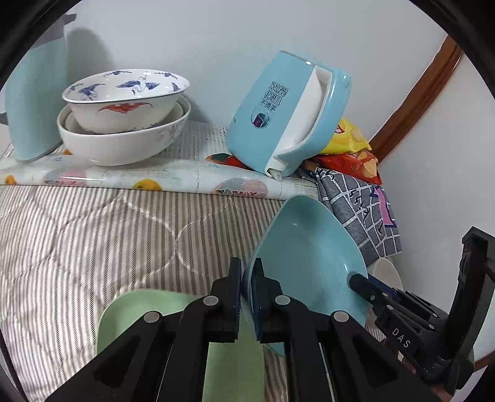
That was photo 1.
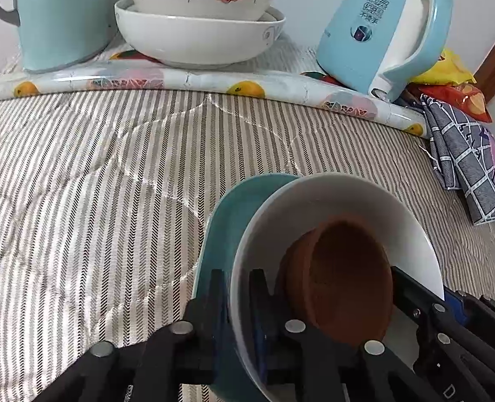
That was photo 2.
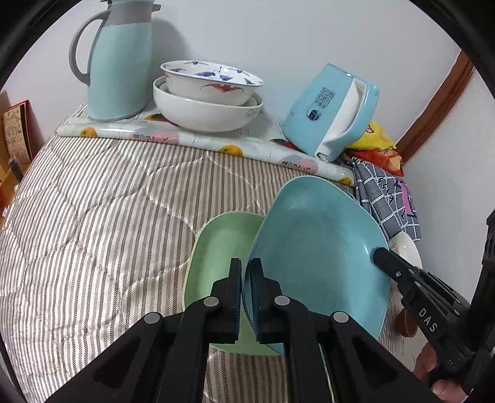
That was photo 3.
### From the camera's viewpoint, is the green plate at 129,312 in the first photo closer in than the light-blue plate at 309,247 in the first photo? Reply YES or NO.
YES

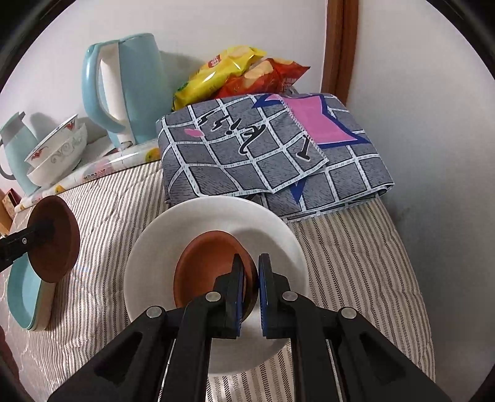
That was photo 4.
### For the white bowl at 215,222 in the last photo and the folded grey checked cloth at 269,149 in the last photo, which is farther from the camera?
folded grey checked cloth

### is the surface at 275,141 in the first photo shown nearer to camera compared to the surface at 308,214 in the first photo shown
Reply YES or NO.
NO

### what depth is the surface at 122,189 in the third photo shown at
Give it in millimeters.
206

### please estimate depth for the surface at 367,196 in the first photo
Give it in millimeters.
331

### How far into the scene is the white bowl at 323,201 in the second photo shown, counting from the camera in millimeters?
129

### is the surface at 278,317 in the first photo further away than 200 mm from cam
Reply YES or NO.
NO

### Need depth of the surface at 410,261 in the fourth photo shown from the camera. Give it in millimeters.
264

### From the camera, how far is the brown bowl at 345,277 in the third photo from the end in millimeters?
129

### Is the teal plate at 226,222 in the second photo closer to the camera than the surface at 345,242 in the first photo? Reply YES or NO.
YES

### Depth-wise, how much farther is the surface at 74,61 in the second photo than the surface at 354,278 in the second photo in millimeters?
99

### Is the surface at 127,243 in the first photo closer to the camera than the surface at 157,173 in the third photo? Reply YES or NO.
YES

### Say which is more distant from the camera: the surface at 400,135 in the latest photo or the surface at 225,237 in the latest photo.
surface at 400,135 in the latest photo

